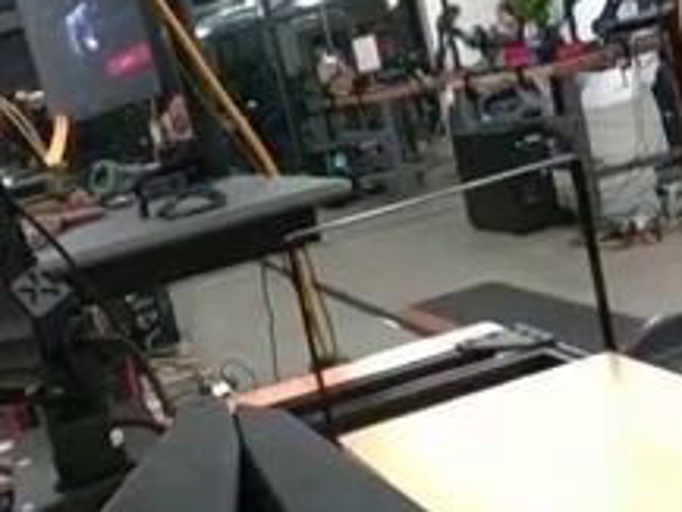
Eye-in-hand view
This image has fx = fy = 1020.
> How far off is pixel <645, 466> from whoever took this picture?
about 59.9 centimeters
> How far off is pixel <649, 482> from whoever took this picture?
about 58.3 centimeters
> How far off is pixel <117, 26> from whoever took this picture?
about 107.2 centimeters
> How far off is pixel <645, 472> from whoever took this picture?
about 59.0 centimeters
